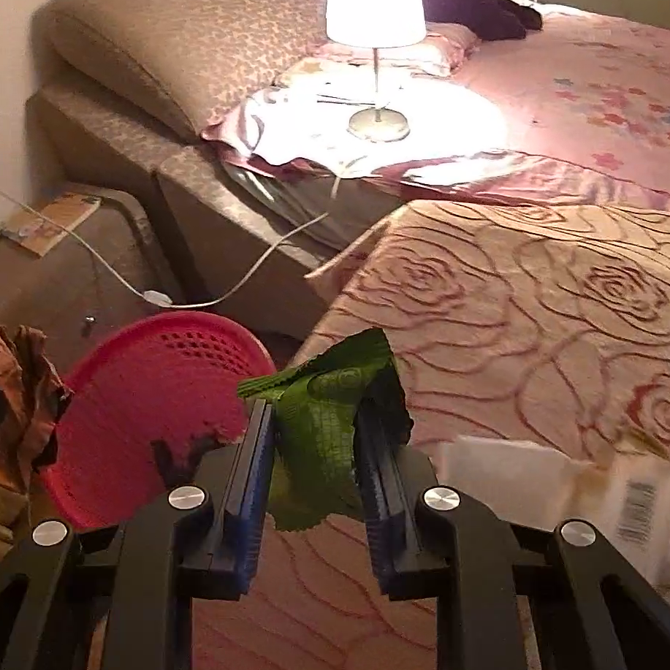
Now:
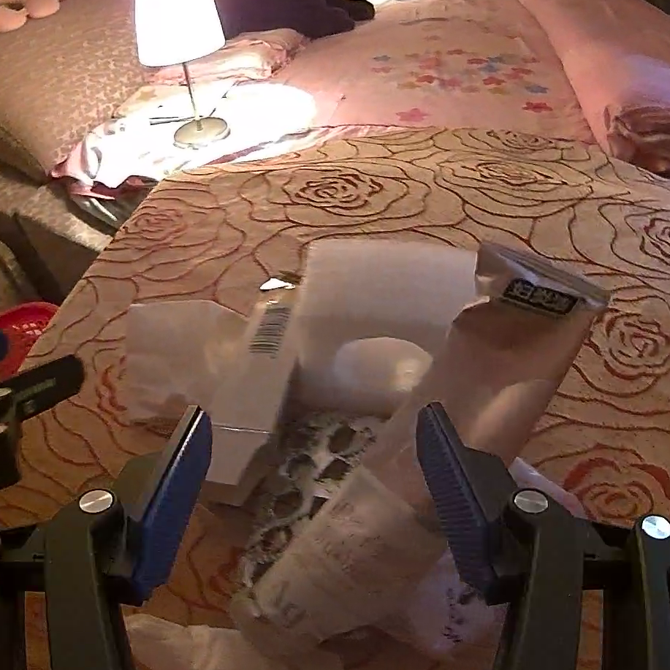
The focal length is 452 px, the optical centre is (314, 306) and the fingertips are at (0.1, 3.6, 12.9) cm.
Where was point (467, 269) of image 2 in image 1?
out of view
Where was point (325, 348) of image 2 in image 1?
out of view
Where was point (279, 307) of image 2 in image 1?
[641, 483]
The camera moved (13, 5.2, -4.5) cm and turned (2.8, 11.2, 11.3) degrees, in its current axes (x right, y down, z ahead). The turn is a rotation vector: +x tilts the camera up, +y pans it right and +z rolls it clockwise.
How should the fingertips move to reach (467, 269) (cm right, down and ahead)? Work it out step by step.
In image 1: out of view, so can't triangulate
Depth ≈ 16.1 cm
Right of the camera ≈ 5.7 cm
Down from the camera ≈ -1.3 cm
From the fingertips = (right, down, depth) − fingertips = (5.7, -1.3, 16.1) − (0.1, 3.6, 12.9) = (5.6, -4.9, 3.2) cm
Would the fingertips close on that exact spot? no
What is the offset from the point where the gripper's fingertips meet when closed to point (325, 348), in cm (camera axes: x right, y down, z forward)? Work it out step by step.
In image 1: out of view, so can't triangulate
Depth ≈ 16.5 cm
Right of the camera = (x − centre x) × depth / focal length = (325 − 314) × 16.5 / 452 = 0.4 cm
Down from the camera = (y − centre y) × depth / focal length = (348 − 306) × 16.5 / 452 = 1.5 cm
From the fingertips = (right, down, depth) − fingertips = (0.4, 1.5, 16.5) − (0.1, 3.6, 12.9) = (0.3, -2.1, 3.6) cm
Would the fingertips close on that exact spot? no
